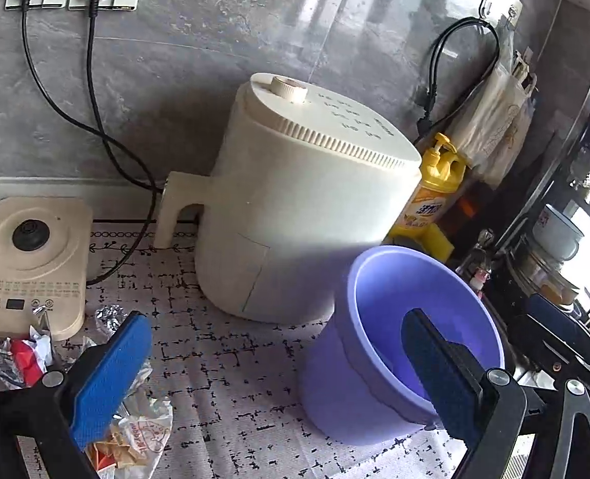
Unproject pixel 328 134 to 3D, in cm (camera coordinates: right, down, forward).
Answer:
(2.8, -8.5, 24.5)

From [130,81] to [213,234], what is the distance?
227 mm

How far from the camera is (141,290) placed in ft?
1.185

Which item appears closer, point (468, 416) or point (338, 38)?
point (468, 416)

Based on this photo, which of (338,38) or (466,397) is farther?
(338,38)

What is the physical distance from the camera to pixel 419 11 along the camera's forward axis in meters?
0.386

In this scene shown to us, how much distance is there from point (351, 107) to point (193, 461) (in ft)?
1.403

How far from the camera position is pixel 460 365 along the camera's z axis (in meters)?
0.079

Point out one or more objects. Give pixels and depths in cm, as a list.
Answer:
- bin (357, 389): 23.4 cm
- desk (255, 471): 25.3 cm

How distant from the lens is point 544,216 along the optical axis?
1.923ft

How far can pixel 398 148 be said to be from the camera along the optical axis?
0.970 ft

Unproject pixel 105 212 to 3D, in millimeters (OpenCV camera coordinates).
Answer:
(-285, -39, 416)

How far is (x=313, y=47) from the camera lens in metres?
0.387

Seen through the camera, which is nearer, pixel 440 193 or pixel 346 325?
pixel 346 325

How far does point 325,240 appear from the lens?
304 millimetres

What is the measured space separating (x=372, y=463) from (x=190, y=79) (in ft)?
1.732

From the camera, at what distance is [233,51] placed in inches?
13.87

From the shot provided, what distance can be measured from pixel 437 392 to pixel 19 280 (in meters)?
0.401
